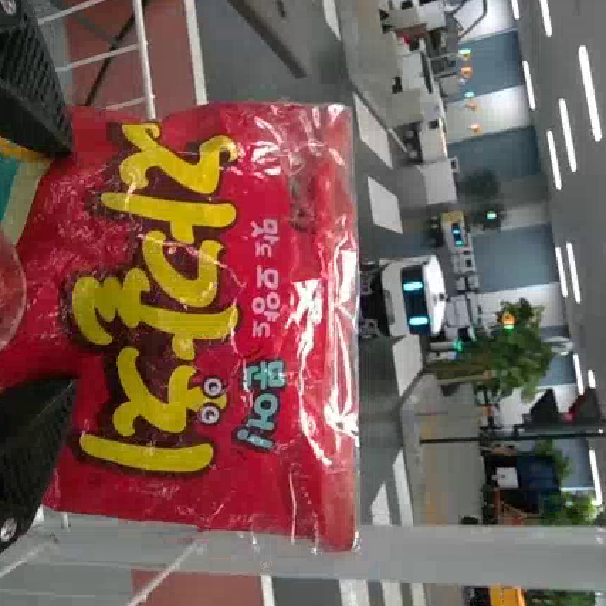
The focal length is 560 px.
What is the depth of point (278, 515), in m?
0.18
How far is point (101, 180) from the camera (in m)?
0.17
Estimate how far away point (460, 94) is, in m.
7.70
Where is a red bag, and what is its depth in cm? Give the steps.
Location: (189, 257)
Endpoints: (168, 117), (168, 521)
Apparent size = 521 - 117 = 404 px
True size: about 13.5 cm
Depth = focal length * true size / apparent size = 560 * 13.5 / 404 = 18.7 cm
